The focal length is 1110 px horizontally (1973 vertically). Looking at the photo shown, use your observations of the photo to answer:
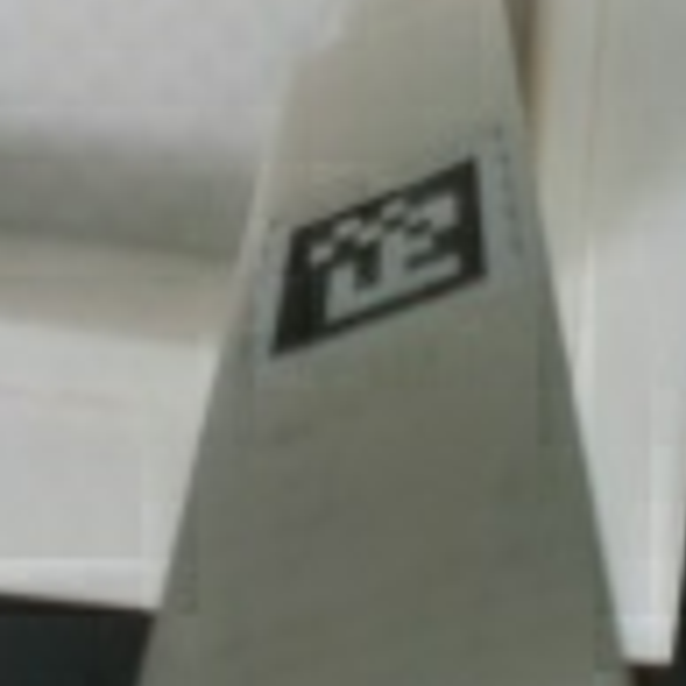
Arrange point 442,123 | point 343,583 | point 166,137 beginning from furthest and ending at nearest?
point 166,137, point 442,123, point 343,583

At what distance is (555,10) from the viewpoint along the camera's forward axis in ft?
0.59

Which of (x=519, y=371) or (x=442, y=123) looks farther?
(x=442, y=123)

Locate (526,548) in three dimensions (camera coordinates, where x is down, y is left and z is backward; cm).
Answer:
(0.8, -1.3, -7.6)

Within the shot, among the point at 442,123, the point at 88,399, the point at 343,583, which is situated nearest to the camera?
the point at 343,583

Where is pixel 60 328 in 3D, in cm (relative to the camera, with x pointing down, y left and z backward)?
(-0.1, 4.5, -18.1)

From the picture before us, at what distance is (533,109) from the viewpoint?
186 mm

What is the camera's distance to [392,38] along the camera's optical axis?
158 mm

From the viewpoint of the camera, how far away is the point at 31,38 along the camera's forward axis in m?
0.20

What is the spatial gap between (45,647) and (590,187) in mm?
122

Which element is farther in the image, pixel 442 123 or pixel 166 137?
pixel 166 137

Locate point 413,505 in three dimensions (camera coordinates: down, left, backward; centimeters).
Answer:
(0.7, -0.5, -8.2)

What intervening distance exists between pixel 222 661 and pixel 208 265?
128 mm

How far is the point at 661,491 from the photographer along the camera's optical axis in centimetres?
18.3

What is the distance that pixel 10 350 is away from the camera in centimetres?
18.2

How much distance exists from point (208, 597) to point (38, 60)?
135 mm

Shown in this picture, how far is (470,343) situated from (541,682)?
3.1 centimetres

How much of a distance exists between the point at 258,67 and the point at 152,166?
0.02 metres

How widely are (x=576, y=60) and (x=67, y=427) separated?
0.09 metres

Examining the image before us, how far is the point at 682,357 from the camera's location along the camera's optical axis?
178 mm

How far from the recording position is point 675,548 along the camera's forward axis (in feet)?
0.61

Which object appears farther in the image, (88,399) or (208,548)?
(88,399)

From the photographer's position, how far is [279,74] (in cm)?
20.1
